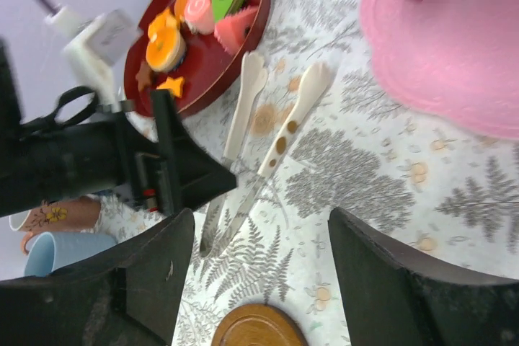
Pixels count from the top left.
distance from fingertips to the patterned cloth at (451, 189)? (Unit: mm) It measures 168 mm.
